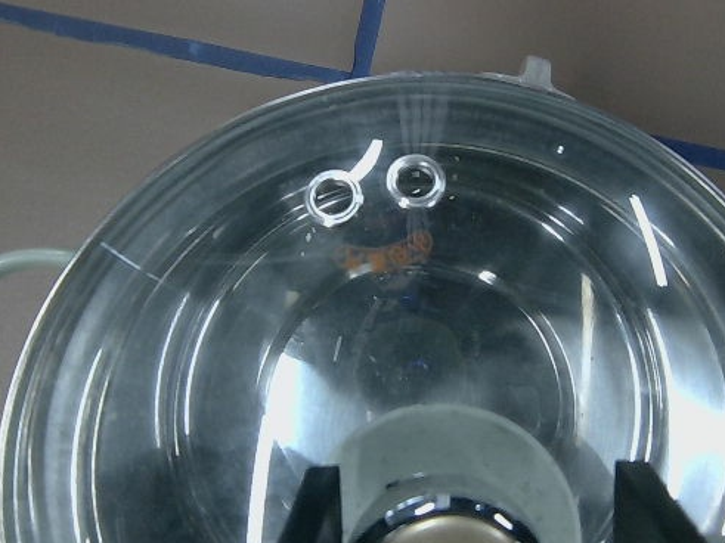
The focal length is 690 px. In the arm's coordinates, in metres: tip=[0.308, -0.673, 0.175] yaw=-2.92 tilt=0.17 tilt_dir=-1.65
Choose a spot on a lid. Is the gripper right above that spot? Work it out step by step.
Lid: pixel (425, 256)
Where the gripper would land: (477, 494)
Gap right in the image ≈ -0.008 m
Gap up in the image ≈ 0.058 m
Image right, in the arm's axes = (cos(yaw), sin(yaw)) = (cos(-2.92), sin(-2.92)) = (-0.976, -0.220)
Image up, in the arm's axes = (-sin(yaw), cos(yaw)) = (0.220, -0.976)
Move = gap right × image right + gap up × image up = -0.008 × (-0.976, -0.220) + 0.058 × (0.220, -0.976) = (0.021, -0.055) m
Goal = tip + move = (0.308, -0.673) + (0.021, -0.055) = (0.329, -0.728) m
Distance to move = √(0.021² + (-0.055)²) = 0.059 m
Lined up (within 0.02 m)? 0.059 ≥ 0.02, so no
